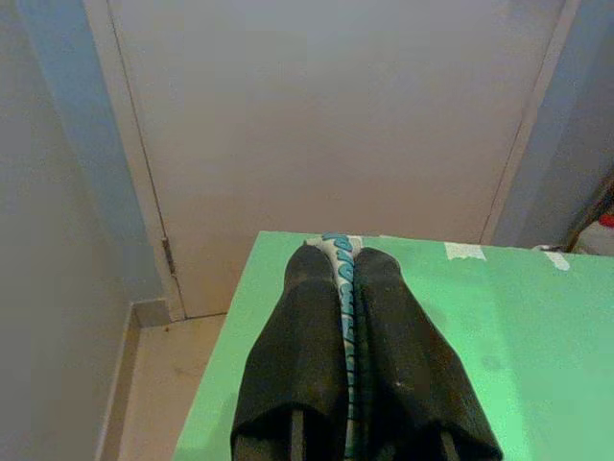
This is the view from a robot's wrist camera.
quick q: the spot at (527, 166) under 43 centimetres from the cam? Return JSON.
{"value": false}
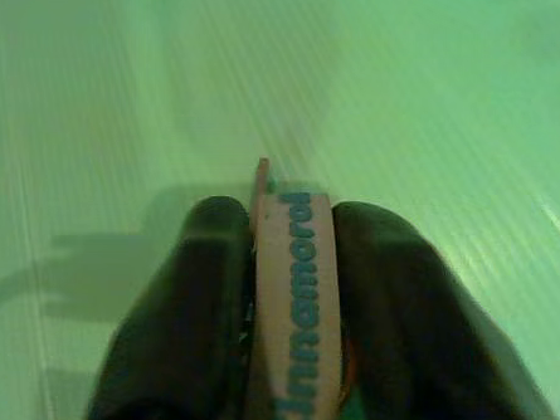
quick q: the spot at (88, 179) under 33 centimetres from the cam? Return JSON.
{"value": true}
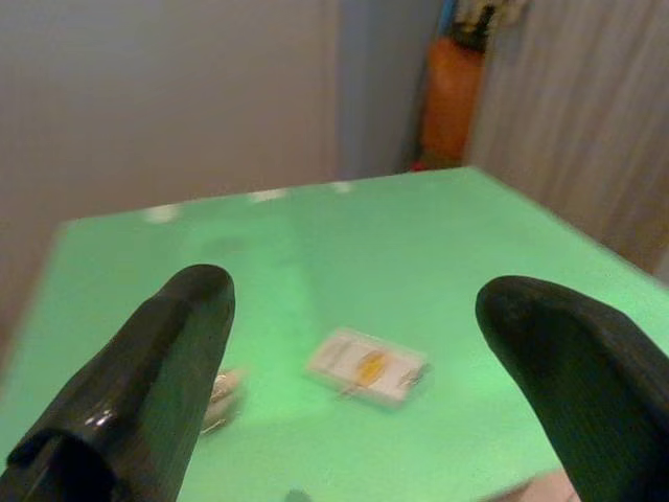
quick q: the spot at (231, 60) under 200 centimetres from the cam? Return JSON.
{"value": true}
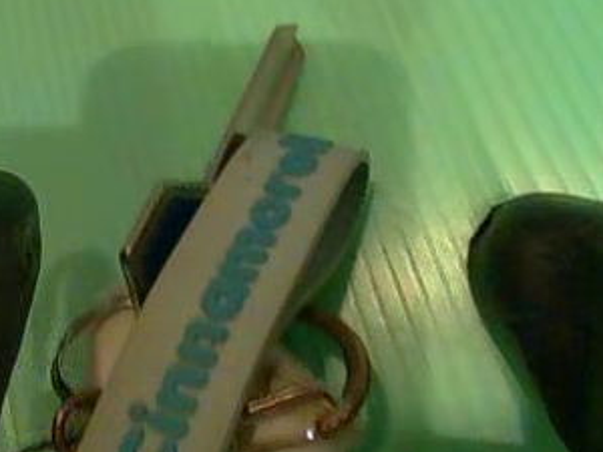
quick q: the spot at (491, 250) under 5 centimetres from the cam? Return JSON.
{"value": false}
